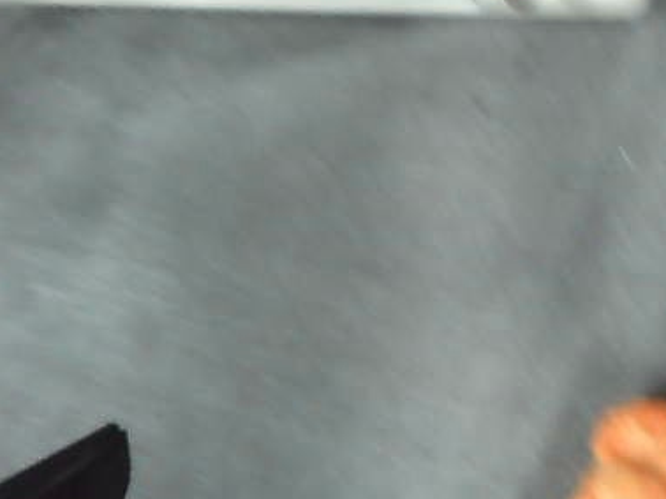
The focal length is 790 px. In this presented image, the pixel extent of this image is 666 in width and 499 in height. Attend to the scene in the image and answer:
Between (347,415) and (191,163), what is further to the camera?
(191,163)

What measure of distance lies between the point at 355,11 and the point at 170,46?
11.5 centimetres

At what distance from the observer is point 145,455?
34.5cm

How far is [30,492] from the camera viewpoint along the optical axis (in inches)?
4.03

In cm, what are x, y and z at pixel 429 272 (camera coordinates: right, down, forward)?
(3.7, 0.9, 30.7)

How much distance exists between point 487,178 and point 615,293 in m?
0.068

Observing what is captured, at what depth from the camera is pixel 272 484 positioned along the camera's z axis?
0.313 m

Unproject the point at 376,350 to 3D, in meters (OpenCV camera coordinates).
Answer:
(0.017, 0.039, 0.308)

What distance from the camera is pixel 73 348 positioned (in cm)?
38.3

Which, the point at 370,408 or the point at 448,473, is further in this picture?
the point at 370,408

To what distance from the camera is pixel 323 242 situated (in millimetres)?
334

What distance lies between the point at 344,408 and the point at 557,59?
0.160 m

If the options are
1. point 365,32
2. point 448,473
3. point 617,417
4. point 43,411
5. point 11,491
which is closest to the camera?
point 11,491

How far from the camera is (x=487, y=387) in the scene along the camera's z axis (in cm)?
28.2

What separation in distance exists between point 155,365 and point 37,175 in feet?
0.445

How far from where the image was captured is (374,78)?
346mm

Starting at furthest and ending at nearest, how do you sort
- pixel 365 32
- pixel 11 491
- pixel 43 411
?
pixel 43 411 → pixel 365 32 → pixel 11 491

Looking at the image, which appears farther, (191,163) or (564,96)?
(191,163)

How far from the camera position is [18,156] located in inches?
17.31

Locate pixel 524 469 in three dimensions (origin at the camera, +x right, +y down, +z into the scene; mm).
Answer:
(65, 76, 267)

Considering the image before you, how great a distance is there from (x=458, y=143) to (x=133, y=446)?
18.8 centimetres

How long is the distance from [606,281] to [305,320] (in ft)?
0.401

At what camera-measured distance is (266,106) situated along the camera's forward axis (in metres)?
0.371
